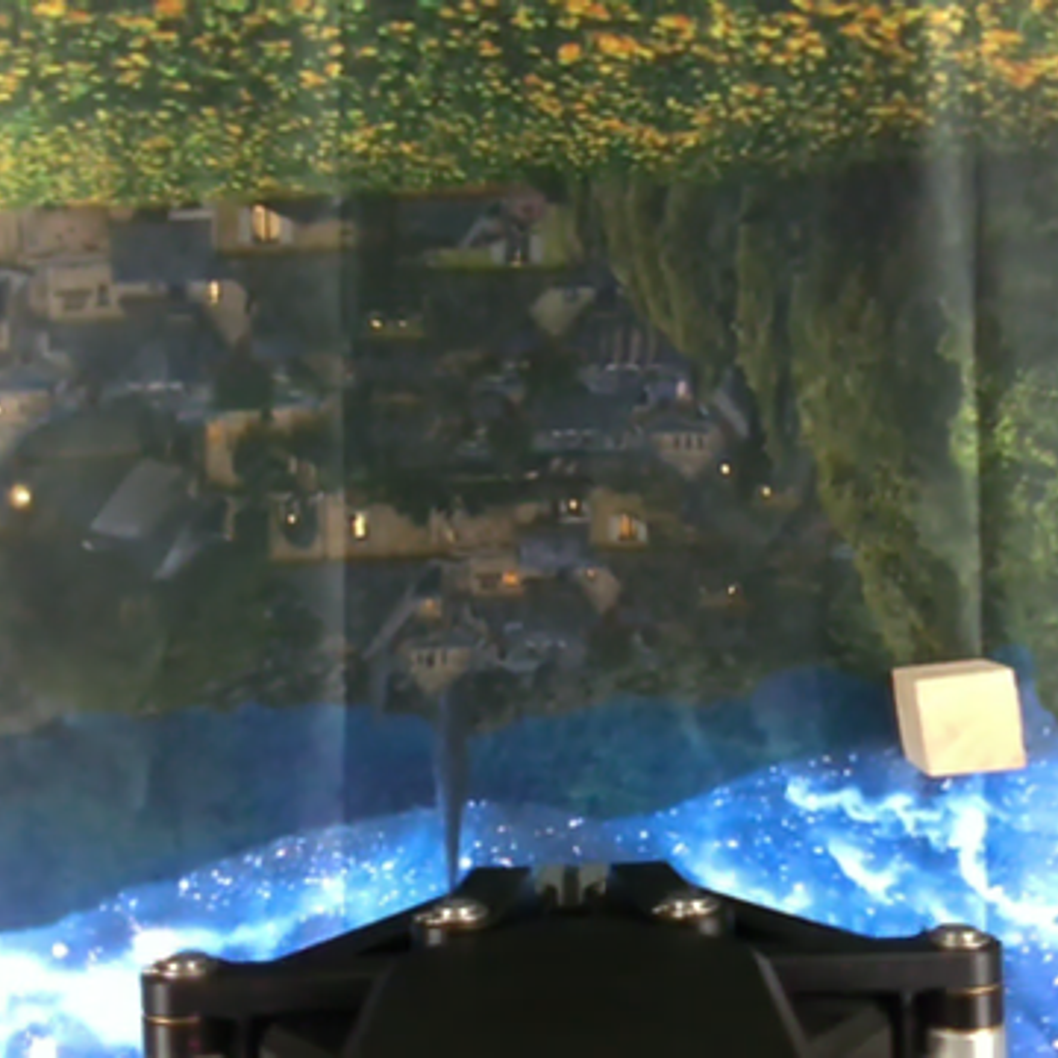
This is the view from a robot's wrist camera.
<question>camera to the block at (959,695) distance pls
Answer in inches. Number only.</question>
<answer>16</answer>
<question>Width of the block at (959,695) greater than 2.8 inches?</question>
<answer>No</answer>
